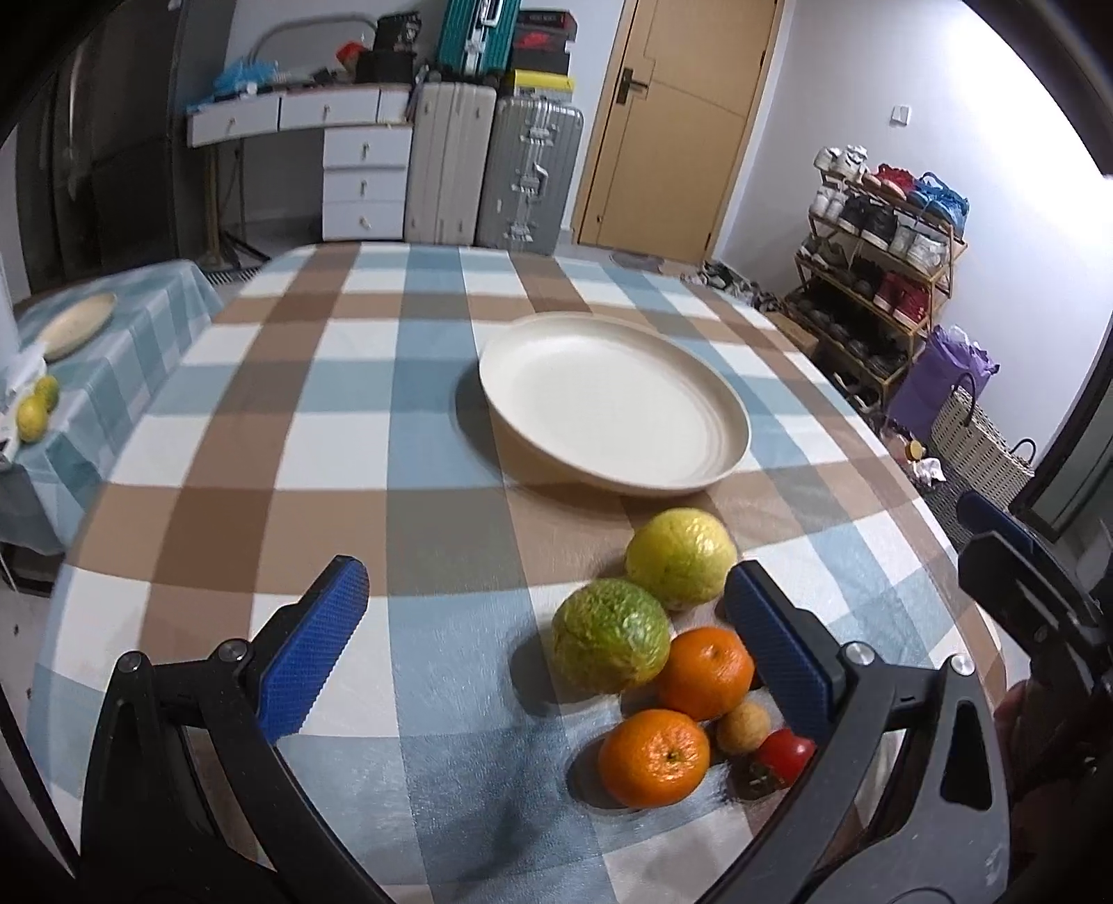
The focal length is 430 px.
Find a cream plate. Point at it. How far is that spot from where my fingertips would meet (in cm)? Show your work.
Where the fingertips would meet: at (544, 547), depth: about 13.1 cm
Cream plate: at (600, 393), depth: about 31.5 cm
Ahead = object depth - fingertip depth = 31.5 - 13.1 = 18.4 cm
Right of the fingertips: about 4.1 cm
Down from the fingertips: about -6.6 cm
Distance = sqrt(ahead^2 + right^2 + down^2) = sqrt(18.4^2 + 4.1^2 + (-6.6)^2) = 20.0 cm
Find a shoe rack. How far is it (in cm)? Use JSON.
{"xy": [902, 331], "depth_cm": 108.5}
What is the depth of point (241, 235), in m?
1.56
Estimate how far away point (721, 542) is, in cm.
17.7
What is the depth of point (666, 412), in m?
0.32
